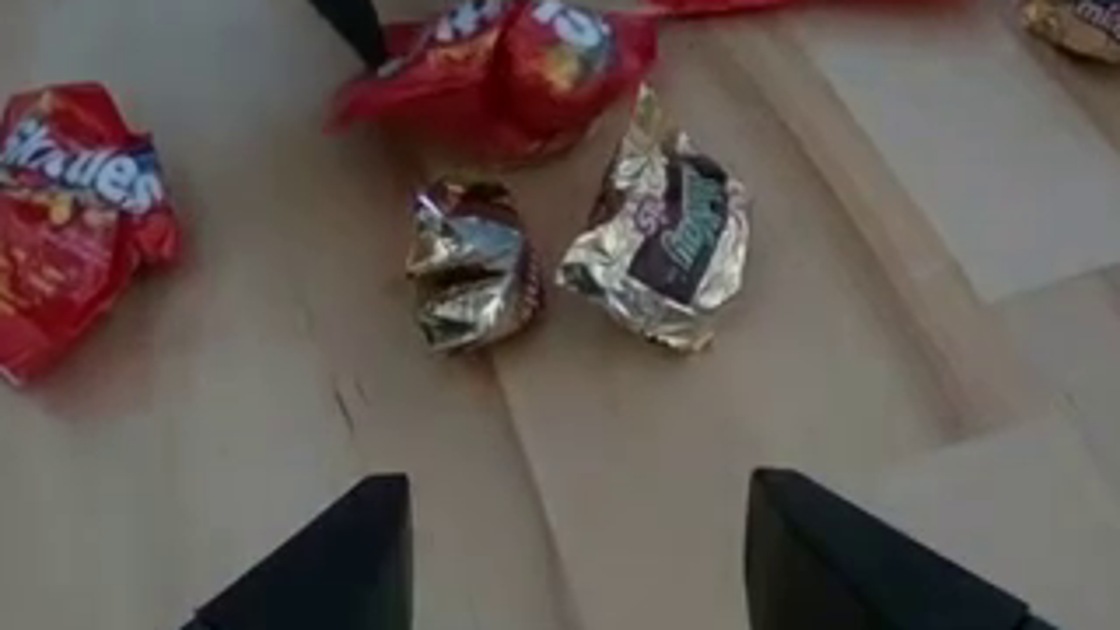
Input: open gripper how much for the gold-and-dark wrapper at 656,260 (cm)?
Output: 3.0 centimetres
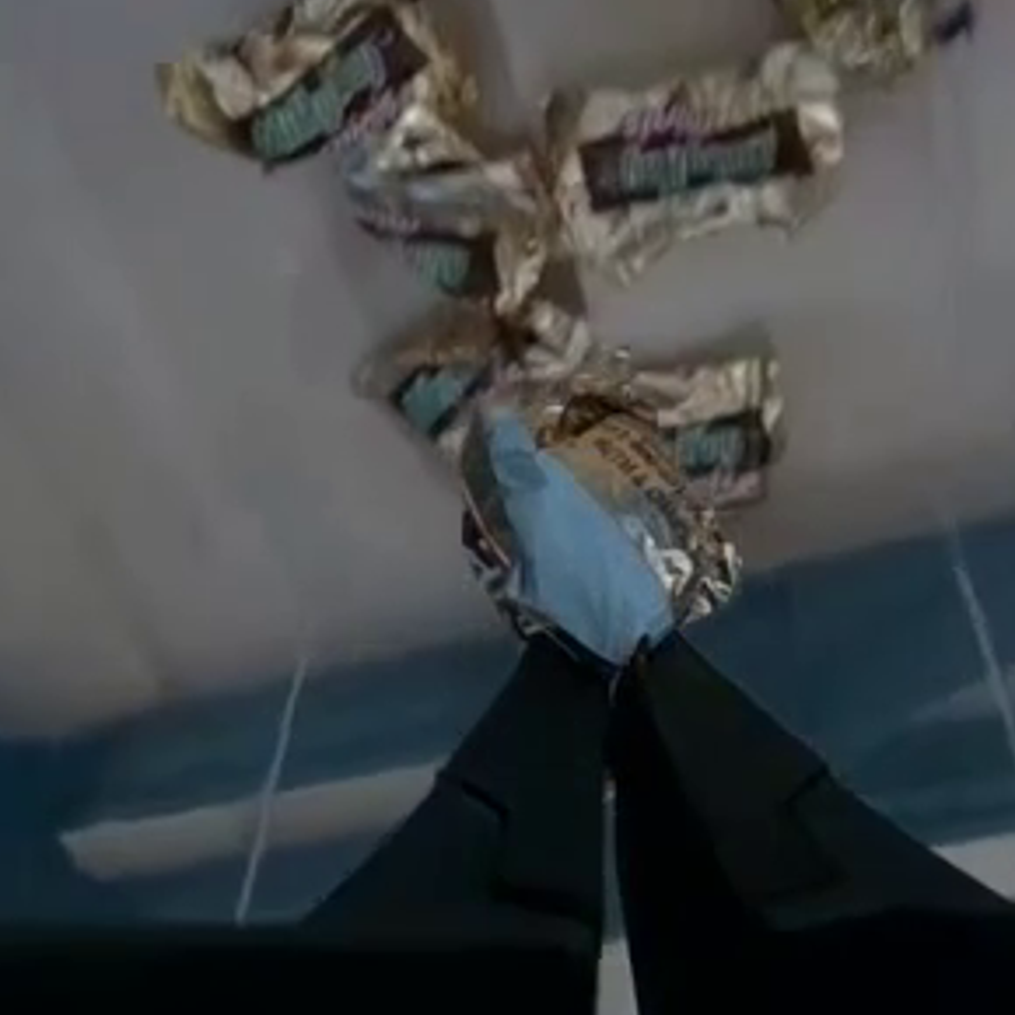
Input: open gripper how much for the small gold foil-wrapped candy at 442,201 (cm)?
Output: 2.5 centimetres
